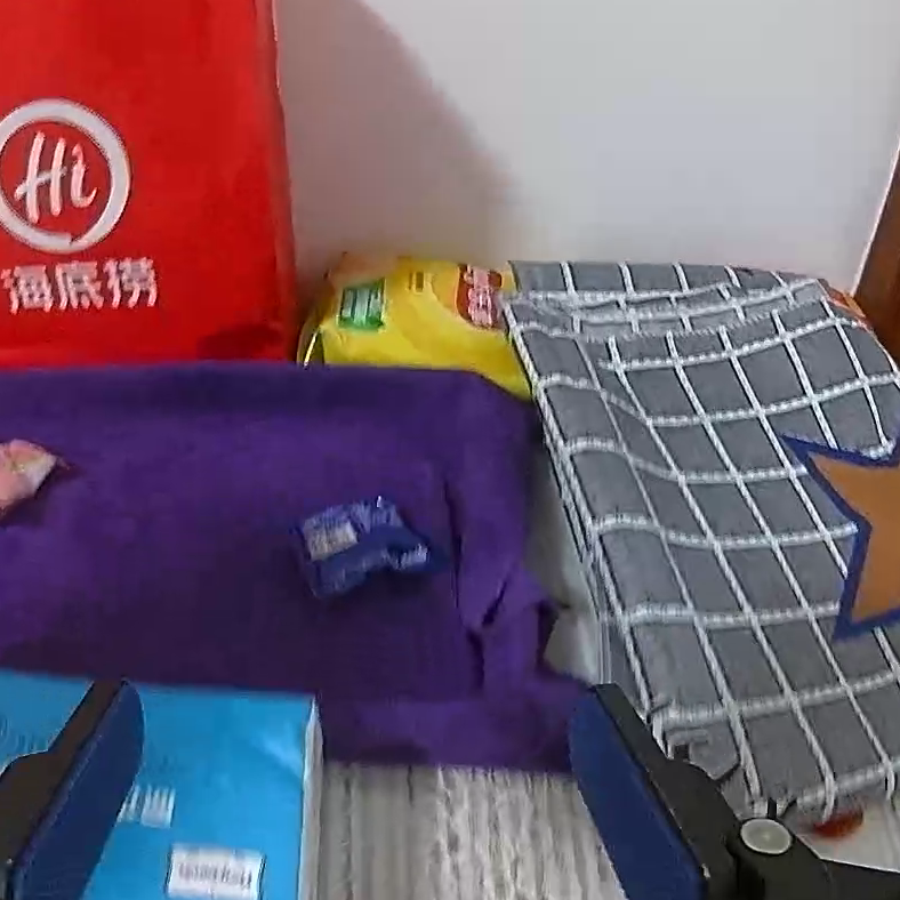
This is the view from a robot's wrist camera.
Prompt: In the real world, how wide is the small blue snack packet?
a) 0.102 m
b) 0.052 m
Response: b

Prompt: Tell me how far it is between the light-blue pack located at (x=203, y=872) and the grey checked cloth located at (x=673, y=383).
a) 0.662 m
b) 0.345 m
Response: b

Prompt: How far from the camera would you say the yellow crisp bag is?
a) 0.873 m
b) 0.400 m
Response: b

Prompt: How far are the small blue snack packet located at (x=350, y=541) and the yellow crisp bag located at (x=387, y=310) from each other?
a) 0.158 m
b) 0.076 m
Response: a

